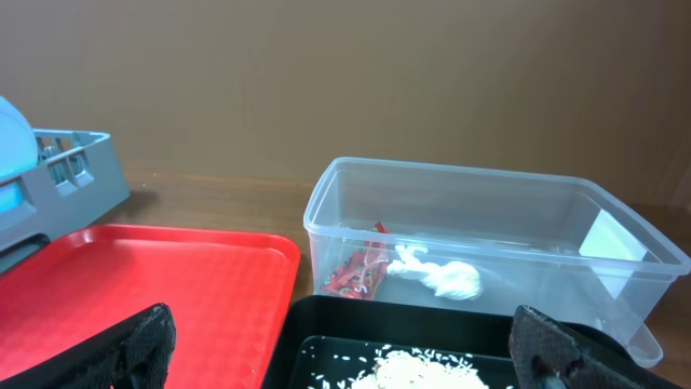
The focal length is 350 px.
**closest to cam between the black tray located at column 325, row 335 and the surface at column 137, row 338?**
the surface at column 137, row 338

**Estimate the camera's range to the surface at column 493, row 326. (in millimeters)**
about 297 mm

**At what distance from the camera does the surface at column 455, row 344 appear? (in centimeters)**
about 30.7 cm

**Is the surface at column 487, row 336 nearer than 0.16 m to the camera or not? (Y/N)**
N

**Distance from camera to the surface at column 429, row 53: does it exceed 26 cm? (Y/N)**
Y

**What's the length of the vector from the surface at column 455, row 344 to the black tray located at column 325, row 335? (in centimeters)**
about 11.6 cm

